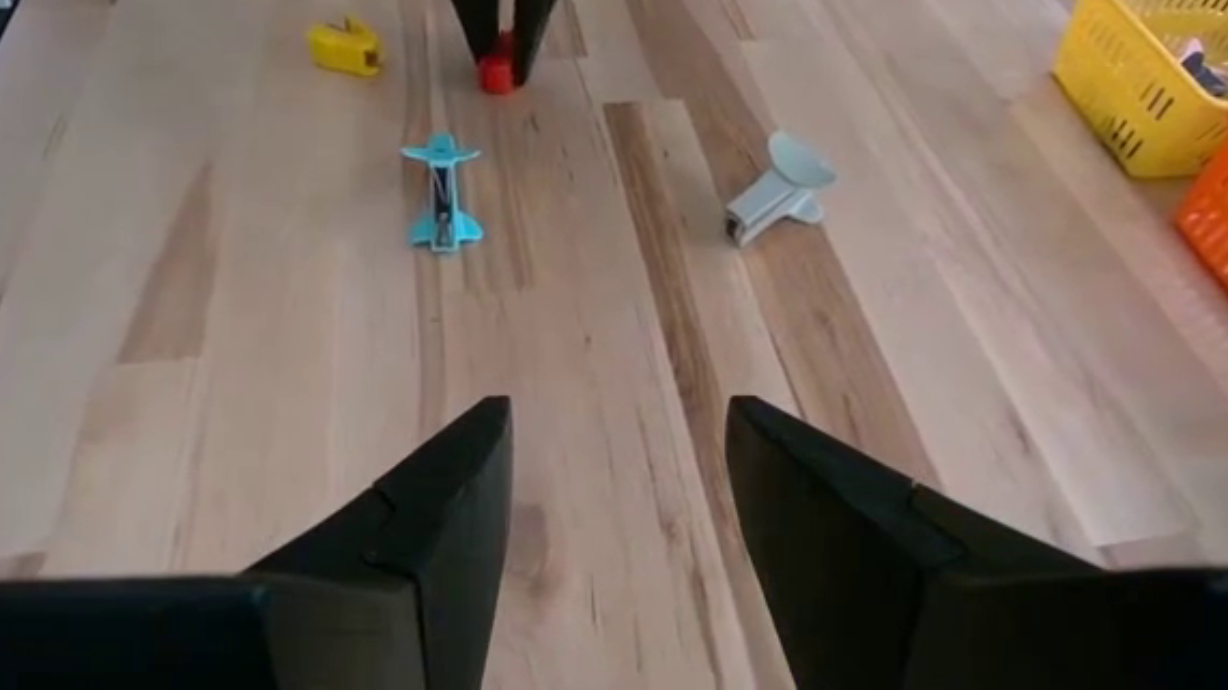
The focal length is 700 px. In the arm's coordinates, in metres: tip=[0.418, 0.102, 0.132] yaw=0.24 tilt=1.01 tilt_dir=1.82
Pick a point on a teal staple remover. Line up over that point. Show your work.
Teal staple remover: at (437, 196)
Going straight down, the gripper lands at: (604, 628)
Error right in the picture ≈ -0.071 m
Error up in the picture ≈ 0.174 m
Picture right, in the arm's axes = (cos(yaw), sin(yaw)) = (cos(0.24), sin(0.24)) = (0.971, 0.238)
Picture up, in the arm's axes = (-sin(yaw), cos(yaw)) = (-0.238, 0.971)
Move = error right * picture right + error up * picture up = -0.071 * (0.971, 0.238) + 0.174 * (-0.238, 0.971) = (-0.110, 0.152) m
New position = tip + move = (0.418, 0.102) + (-0.110, 0.152) = (0.308, 0.254) m
Distance to move = sqrt((-0.110)^2 + 0.152^2) = 0.188 m
Lined up before the move (within 0.02 m)? 0.188 >= 0.02, so no
